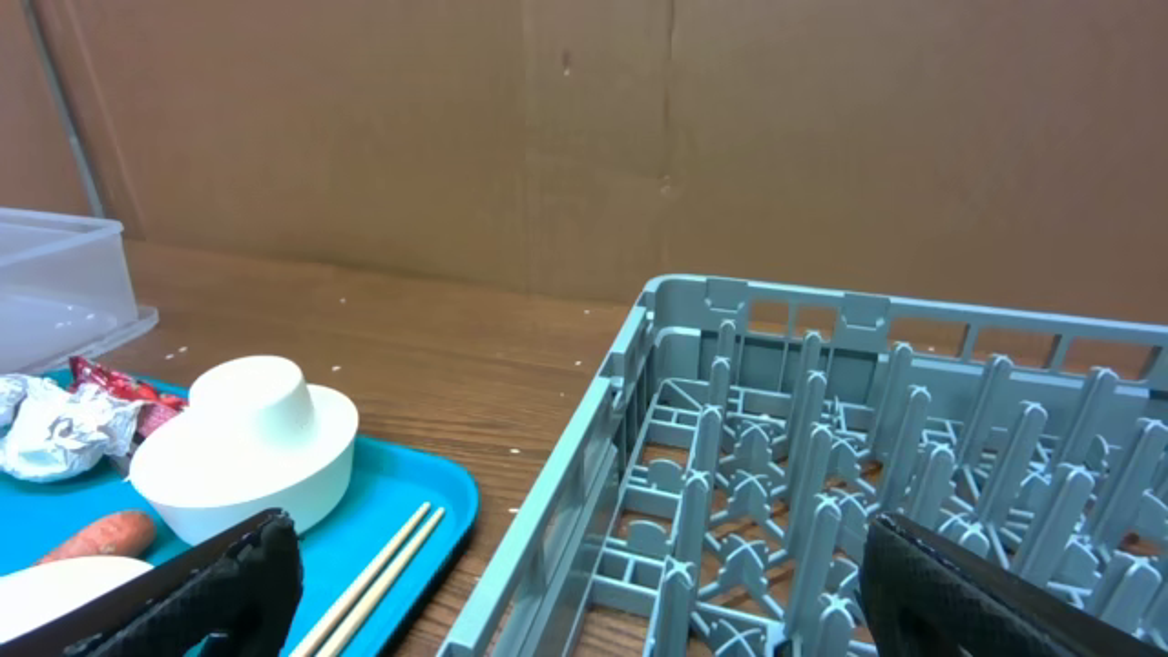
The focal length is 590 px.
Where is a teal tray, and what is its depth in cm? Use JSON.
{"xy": [404, 477], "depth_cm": 38.7}
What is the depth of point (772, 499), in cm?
36.1
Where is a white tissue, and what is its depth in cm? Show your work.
Position in the image: (75, 427)
Edges: (60, 479), (70, 394)
Apparent size = √((70 - 60)² + (479 - 394)²) = 86 px
Actual size ≈ 5.4 cm
Depth = focal length · actual size / apparent size = 590 · 5.4 / 86 = 37.0 cm
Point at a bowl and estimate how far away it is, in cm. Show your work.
Position in the image: (249, 455)
Edges: (190, 404), (321, 518)
Apparent size = √((321 - 190)² + (518 - 404)²) = 174 px
Actual size ≈ 9.4 cm
Depth = focal length · actual size / apparent size = 590 · 9.4 / 174 = 31.9 cm
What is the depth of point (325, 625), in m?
0.282
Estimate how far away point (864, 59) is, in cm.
48.6
